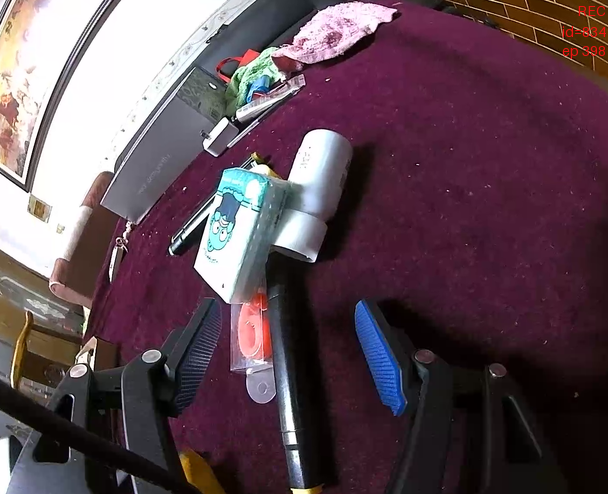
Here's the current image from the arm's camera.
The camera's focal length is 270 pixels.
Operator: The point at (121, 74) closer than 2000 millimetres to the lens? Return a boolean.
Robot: True
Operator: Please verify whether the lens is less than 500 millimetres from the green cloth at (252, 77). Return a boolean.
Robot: True
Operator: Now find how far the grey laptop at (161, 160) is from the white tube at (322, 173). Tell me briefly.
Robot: Roughly 348 millimetres.
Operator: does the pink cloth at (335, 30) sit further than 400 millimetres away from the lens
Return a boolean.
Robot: False
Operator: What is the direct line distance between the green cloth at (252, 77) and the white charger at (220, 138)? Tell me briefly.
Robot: Approximately 135 millimetres.
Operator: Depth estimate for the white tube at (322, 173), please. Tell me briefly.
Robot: Roughly 149 millimetres.
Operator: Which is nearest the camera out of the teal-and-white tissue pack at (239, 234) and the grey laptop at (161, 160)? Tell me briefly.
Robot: the teal-and-white tissue pack
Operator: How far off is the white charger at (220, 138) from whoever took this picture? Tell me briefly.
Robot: About 319 millimetres from the camera.
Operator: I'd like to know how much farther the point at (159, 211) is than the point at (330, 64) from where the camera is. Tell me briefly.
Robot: About 148 millimetres.
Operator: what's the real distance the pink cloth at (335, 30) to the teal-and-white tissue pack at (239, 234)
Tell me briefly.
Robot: Just about 273 millimetres.
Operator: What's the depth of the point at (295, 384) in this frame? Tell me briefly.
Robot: Depth: 120 millimetres.
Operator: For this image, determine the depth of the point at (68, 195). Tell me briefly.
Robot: Roughly 1599 millimetres.
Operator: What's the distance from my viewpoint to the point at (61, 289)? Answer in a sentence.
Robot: I'd say 1004 millimetres.
